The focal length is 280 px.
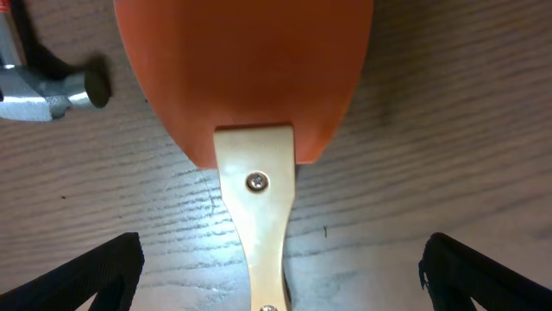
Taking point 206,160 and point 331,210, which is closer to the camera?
point 206,160

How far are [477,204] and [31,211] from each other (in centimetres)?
23.5

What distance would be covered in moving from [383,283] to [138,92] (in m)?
0.166

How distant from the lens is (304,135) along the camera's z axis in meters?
0.118

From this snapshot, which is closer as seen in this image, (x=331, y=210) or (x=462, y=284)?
(x=462, y=284)

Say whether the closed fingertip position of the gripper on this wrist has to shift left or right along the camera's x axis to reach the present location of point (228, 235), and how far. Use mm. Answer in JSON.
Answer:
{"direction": "left", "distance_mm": 24}

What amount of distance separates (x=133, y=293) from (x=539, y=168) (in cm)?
18.7

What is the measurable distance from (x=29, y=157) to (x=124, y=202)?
5.0cm

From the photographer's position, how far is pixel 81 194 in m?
0.144

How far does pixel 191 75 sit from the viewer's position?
11.1 cm

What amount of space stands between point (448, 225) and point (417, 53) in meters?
0.091

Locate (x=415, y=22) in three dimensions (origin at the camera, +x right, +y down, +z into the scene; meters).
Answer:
(0.060, -0.056, 0.118)

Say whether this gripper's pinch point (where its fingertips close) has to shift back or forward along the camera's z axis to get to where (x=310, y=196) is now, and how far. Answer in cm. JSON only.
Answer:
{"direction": "forward", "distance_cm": 4.9}

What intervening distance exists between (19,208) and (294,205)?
145mm

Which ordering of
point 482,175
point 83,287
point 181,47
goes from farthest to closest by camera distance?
point 482,175, point 181,47, point 83,287

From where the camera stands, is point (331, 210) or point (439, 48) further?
point (331, 210)

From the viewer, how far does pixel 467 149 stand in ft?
0.442

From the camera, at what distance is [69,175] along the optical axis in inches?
5.53

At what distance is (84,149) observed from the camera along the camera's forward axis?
13.6 centimetres

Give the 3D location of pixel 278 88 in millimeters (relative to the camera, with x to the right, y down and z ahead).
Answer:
(2, -26, 112)

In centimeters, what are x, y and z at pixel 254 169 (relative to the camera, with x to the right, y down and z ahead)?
(-0.8, 0.7, 12.2)

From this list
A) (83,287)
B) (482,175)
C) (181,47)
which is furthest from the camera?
(482,175)

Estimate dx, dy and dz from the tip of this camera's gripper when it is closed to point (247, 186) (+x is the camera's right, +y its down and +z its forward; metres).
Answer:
(-0.011, -0.021, 0.029)

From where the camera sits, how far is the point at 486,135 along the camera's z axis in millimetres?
132

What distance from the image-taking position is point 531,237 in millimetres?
150

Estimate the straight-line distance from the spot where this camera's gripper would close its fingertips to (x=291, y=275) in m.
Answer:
0.073

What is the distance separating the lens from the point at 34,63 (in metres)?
0.119
